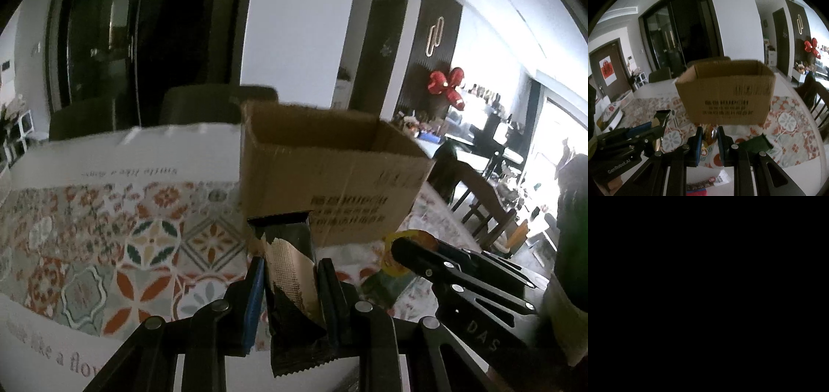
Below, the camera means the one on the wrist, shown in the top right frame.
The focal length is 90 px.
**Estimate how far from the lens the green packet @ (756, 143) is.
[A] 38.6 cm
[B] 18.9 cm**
B

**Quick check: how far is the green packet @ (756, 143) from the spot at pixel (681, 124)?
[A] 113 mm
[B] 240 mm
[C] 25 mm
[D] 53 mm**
B

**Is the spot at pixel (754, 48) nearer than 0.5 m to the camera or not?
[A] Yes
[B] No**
B

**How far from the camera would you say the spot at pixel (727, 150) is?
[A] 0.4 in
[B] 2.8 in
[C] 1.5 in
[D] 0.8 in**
B

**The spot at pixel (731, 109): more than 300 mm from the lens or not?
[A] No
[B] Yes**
A

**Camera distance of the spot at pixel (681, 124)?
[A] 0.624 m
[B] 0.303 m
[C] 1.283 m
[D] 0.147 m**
B

